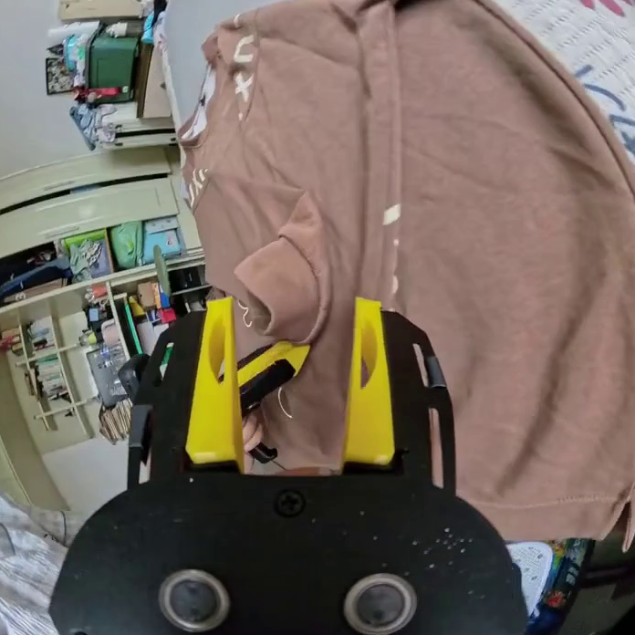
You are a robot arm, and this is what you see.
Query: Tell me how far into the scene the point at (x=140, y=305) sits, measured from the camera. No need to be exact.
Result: 190 cm.
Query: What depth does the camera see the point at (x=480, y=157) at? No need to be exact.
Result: 11 cm.
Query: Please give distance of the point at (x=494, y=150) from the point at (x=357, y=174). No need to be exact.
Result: 10 cm.
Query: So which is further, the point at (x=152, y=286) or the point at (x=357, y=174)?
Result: The point at (x=152, y=286).
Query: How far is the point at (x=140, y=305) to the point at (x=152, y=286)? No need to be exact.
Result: 23 cm.
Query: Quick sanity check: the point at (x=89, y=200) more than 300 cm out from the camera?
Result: No.
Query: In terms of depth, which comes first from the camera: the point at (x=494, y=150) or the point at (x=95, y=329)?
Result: The point at (x=494, y=150).
